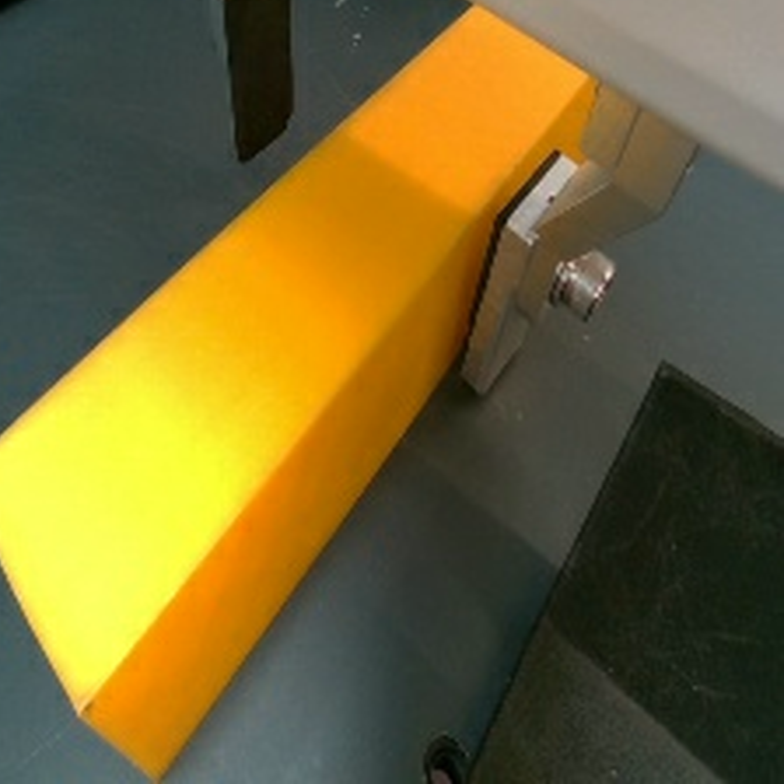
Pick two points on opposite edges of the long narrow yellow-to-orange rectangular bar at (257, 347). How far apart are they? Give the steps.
Actual size ≈ 5.3 cm
Edges: (168, 284), (394, 444)
Apparent size = √((394 - 168)² + (444 - 284)²) = 277 px
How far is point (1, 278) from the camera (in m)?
0.16
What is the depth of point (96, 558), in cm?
7.6
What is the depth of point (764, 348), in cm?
13.8
